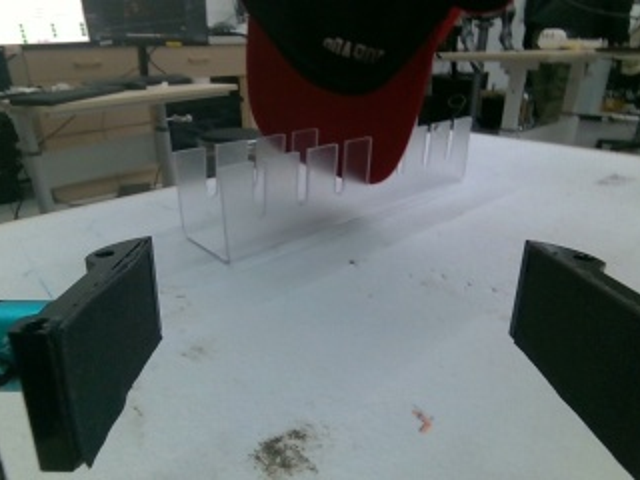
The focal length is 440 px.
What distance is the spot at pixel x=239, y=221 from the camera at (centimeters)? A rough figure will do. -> About 29 cm.
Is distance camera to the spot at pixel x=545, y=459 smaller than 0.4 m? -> Yes.
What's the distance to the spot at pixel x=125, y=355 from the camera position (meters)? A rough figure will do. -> About 0.08 m.
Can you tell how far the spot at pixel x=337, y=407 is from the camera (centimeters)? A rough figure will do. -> About 18 cm.
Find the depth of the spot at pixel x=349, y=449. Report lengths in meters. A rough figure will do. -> About 0.16 m.
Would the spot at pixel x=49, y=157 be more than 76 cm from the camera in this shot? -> Yes.
